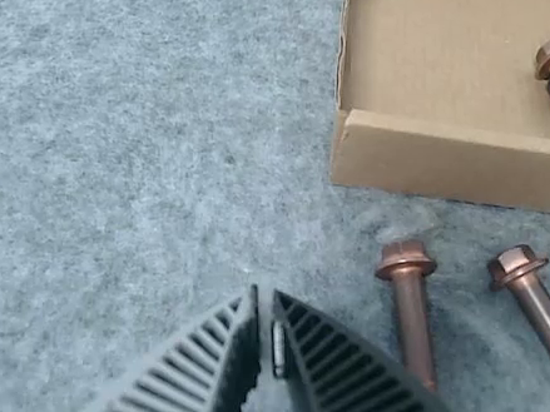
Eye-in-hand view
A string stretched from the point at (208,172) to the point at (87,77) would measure 7 cm.
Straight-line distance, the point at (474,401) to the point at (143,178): 13 cm.
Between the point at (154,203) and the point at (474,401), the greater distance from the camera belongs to the point at (154,203).
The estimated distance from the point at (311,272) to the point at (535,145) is 8 cm.
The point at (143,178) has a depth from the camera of 21 cm.
